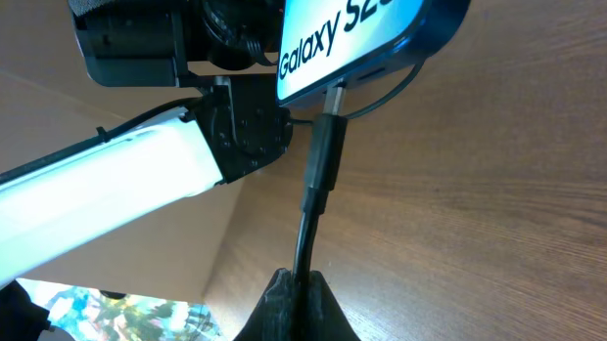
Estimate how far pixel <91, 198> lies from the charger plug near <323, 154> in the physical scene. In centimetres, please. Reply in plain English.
Straight line: 19.1 centimetres.

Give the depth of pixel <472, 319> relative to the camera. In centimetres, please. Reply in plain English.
It's about 30.5 centimetres away.

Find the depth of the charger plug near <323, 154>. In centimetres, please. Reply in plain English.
8.4 centimetres or so.

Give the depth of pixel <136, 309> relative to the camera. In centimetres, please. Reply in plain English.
226.9 centimetres, roughly.

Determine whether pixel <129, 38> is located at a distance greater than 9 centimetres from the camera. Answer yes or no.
Yes.

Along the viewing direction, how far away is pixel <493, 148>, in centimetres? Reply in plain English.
I'd estimate 34.6 centimetres.

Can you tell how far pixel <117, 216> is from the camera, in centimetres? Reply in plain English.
Approximately 21.6 centimetres.

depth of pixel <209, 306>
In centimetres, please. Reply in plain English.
That's 82.0 centimetres.

